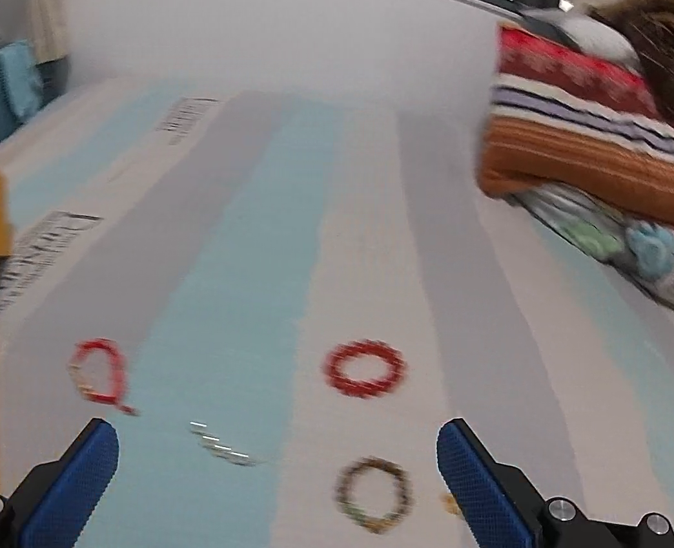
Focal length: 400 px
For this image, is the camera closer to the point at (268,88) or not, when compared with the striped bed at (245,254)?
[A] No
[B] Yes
[A] No
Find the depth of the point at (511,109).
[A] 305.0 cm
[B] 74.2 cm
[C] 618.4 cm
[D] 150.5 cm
[B] 74.2 cm
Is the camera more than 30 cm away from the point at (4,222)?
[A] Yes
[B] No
[A] Yes
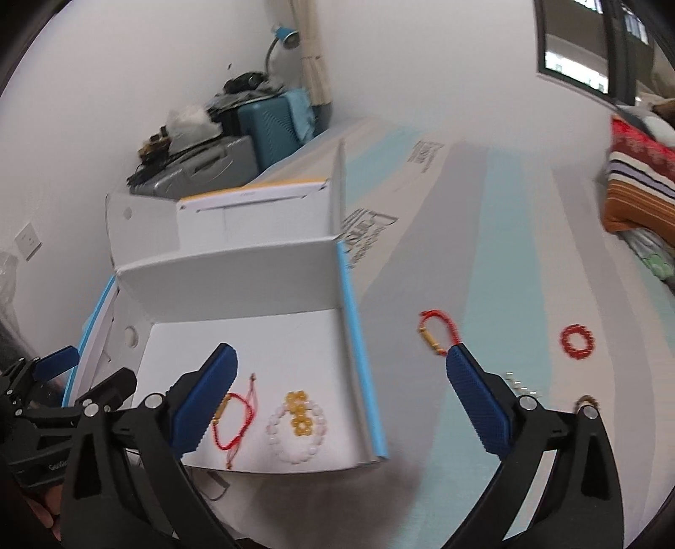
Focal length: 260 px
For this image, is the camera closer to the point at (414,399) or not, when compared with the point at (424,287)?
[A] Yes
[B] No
[A] Yes
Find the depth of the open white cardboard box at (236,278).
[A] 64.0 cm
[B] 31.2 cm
[B] 31.2 cm
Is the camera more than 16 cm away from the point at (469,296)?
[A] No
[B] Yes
[B] Yes
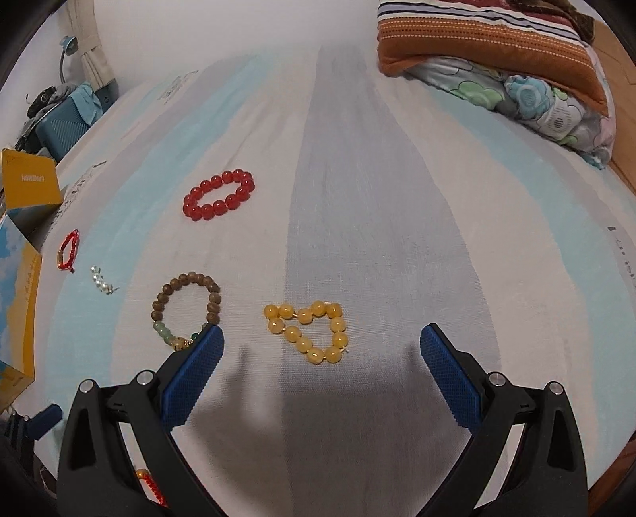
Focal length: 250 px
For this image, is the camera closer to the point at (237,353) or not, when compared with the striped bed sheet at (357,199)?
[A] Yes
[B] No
[A] Yes
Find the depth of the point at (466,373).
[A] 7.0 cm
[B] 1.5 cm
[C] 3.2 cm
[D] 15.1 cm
[A] 7.0 cm
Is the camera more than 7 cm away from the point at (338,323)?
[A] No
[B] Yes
[B] Yes
